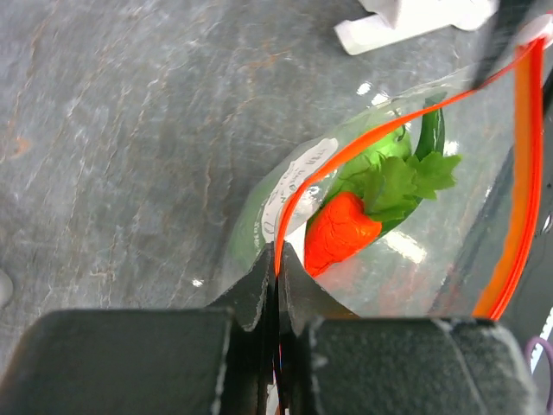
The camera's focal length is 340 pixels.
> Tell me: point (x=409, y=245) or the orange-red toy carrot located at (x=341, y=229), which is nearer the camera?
the orange-red toy carrot located at (x=341, y=229)
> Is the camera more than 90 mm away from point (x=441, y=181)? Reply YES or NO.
YES
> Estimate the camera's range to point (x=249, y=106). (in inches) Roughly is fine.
about 14 in
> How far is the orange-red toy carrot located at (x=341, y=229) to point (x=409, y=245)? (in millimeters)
about 180 mm
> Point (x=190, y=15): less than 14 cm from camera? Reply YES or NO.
NO
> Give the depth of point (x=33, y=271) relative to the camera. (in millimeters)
about 304 mm
